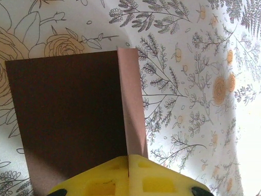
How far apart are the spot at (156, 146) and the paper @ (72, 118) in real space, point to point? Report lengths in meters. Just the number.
0.097
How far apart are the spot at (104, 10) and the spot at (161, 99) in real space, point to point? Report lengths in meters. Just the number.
0.094
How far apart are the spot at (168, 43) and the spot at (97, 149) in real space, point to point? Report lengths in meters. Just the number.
0.118
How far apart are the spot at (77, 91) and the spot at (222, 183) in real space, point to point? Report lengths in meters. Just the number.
0.285
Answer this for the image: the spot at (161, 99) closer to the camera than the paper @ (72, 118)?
No.
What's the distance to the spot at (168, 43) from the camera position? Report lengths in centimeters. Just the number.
19.0
